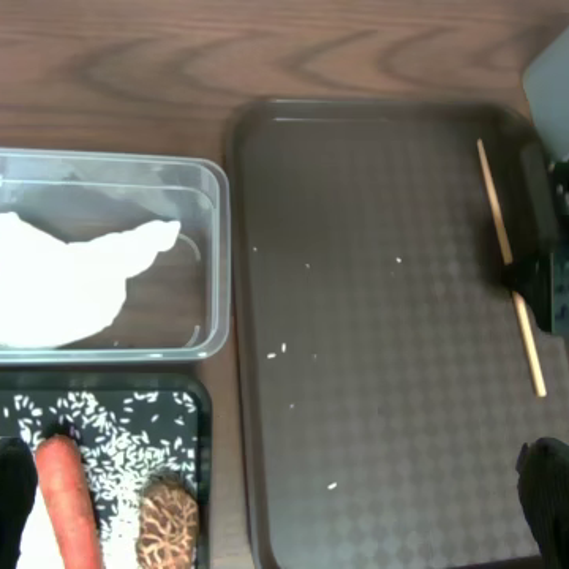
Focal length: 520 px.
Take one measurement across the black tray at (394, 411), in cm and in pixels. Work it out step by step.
Actual size ≈ 23.9 cm
Edge pixels: (239, 342), (515, 323)
Apparent size = √((515 - 239)² + (342 - 323)²) = 277 px
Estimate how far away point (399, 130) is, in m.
0.482
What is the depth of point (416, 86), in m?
0.500
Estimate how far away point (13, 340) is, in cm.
37.1
